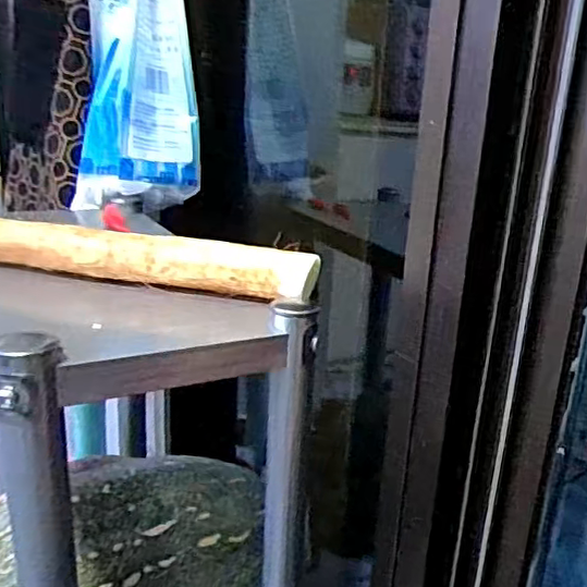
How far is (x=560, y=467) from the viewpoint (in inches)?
16.57

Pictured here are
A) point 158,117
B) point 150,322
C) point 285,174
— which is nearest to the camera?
point 150,322

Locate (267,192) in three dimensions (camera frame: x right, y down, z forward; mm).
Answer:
(-27, -122, 799)

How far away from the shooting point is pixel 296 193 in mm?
815

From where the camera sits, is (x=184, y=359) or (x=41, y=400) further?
(x=184, y=359)

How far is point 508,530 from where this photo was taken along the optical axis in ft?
1.450

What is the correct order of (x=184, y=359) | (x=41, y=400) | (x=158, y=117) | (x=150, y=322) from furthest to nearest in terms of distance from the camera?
(x=158, y=117)
(x=150, y=322)
(x=184, y=359)
(x=41, y=400)

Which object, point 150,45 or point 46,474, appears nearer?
point 46,474

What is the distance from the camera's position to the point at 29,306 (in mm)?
509

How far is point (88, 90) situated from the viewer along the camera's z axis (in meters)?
0.753

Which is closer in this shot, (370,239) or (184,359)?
(184,359)

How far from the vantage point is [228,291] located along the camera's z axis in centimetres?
49.1

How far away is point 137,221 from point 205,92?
6.27 inches

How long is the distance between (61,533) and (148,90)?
1.508 ft

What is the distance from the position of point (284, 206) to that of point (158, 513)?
1.313 ft

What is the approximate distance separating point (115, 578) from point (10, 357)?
22.6 cm

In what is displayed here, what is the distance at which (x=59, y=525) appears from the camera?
16.13 inches

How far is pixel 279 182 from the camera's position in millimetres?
798

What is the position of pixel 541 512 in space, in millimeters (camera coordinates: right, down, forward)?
(173, 152, 428)

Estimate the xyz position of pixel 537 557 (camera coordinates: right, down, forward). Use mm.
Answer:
(176, 190, 444)

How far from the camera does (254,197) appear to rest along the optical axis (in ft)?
2.627

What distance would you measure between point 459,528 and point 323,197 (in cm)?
48.5

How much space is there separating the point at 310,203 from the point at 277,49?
0.606ft
